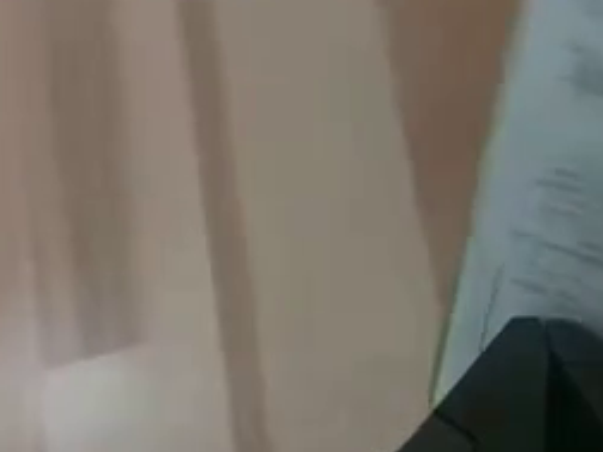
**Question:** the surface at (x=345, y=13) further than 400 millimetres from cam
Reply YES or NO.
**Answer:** NO

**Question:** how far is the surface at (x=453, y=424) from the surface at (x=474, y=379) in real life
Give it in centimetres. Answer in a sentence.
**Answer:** distance from the surface at (x=474, y=379) to the surface at (x=453, y=424) is roughly 1.2 centimetres

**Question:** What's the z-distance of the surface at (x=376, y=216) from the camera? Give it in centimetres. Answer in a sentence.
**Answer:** The distance between the lens and the surface at (x=376, y=216) is 14.1 centimetres.

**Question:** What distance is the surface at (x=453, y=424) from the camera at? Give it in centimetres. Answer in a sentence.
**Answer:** The surface at (x=453, y=424) lies at roughly 7.1 centimetres from the camera.

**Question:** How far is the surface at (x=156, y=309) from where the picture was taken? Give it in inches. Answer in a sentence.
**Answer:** The surface at (x=156, y=309) appears at a camera distance of 6.4 inches.

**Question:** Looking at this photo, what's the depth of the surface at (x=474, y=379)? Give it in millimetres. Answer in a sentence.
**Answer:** In camera coordinates, the surface at (x=474, y=379) has a depth of 82 millimetres.

